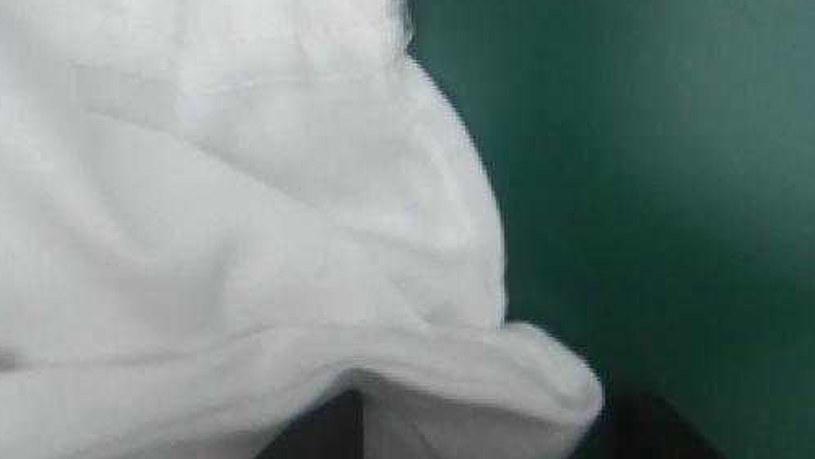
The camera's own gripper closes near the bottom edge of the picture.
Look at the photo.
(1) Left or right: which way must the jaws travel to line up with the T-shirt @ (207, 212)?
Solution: My answer: left.
